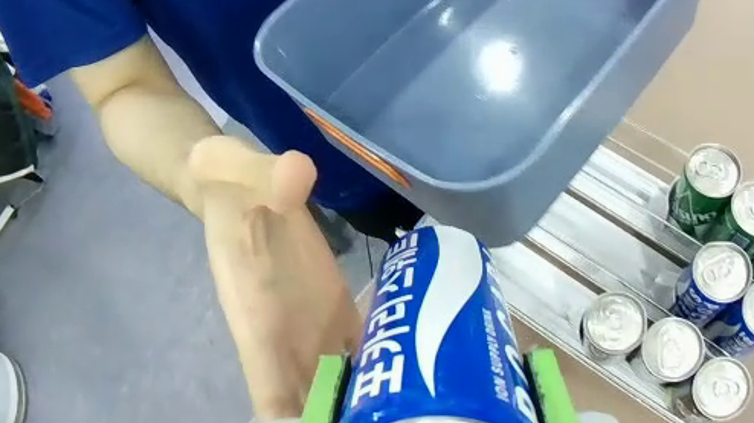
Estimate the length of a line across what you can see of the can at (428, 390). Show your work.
Actual size: about 4.2 cm
Edge pixels: (347, 390), (530, 390)
Size in the image = 530 - 347 = 183 px
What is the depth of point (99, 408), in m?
1.57
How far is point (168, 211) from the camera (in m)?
1.83
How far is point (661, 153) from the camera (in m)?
0.60
